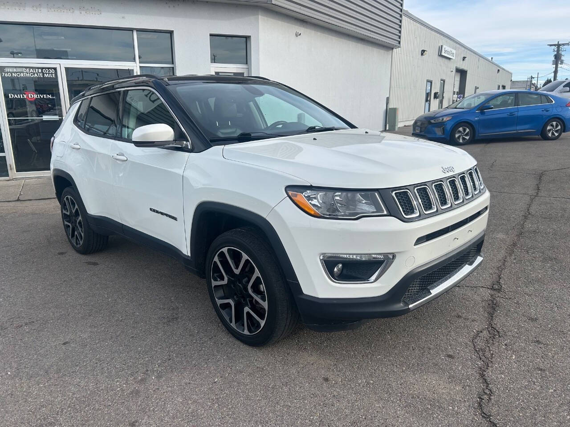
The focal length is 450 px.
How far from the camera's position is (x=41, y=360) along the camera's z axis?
9.35ft

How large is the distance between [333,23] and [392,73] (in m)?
6.79

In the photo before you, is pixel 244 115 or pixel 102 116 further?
pixel 102 116

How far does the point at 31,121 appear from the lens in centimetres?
909

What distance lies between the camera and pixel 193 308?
3.51 metres

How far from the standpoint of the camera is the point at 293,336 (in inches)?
120

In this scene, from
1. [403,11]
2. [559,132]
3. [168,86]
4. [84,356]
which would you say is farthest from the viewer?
[403,11]

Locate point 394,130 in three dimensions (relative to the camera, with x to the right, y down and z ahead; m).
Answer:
(4.47, -3.40, 18.31)

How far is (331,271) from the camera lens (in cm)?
240

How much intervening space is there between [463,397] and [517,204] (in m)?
4.63

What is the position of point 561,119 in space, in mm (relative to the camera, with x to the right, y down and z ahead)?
(7971, -2704, 12922)

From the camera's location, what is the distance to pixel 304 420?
2275 millimetres

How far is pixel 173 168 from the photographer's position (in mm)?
3133

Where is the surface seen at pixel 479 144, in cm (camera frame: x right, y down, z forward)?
(565, -201, 1298)

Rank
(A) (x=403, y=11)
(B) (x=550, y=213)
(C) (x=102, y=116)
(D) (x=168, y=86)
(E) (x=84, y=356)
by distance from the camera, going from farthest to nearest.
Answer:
(A) (x=403, y=11) → (B) (x=550, y=213) → (C) (x=102, y=116) → (D) (x=168, y=86) → (E) (x=84, y=356)

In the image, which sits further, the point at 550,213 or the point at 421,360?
the point at 550,213

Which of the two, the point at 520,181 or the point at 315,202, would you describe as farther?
the point at 520,181

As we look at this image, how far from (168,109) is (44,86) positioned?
716 cm

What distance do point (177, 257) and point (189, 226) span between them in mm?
384

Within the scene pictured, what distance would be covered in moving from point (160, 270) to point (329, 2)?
419 inches

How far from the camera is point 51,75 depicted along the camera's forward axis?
354 inches

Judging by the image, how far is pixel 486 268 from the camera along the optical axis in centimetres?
412

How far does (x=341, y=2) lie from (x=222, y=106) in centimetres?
1111
